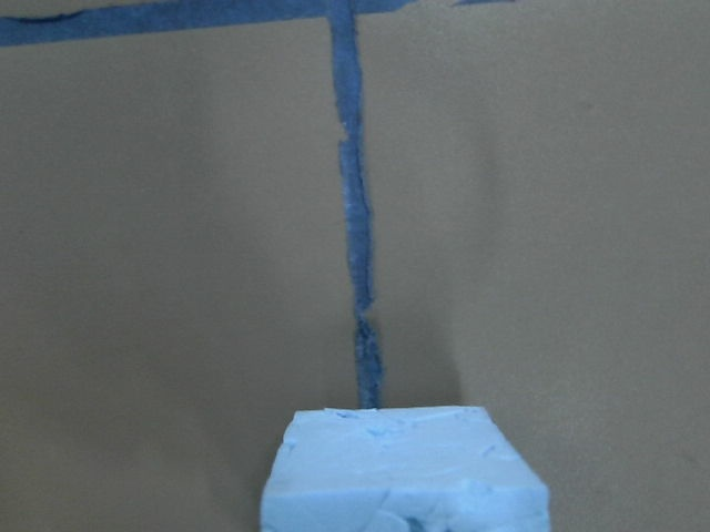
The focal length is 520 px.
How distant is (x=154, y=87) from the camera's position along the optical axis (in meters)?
0.177

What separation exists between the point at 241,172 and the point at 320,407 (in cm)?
8.6

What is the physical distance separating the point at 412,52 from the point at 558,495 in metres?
0.162

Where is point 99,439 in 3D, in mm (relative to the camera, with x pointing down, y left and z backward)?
(60, 89, -180)

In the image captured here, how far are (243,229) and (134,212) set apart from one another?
38 millimetres

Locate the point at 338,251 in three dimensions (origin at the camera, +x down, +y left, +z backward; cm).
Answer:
(-0.6, 0.6, -17.8)

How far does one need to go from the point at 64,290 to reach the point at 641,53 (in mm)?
215

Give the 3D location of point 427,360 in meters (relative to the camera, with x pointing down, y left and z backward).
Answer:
(0.032, -0.025, -0.179)

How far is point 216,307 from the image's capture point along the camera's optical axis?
0.586ft

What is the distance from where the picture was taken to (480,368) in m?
0.179

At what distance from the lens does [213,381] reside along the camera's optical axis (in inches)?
7.06

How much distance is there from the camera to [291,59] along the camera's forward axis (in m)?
0.177

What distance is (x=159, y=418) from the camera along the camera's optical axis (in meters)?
0.180

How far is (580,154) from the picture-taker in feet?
0.583

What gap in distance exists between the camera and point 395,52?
17.6cm

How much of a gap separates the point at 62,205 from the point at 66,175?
1.0cm

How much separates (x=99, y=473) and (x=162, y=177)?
10.6cm

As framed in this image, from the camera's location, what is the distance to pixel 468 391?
0.589ft
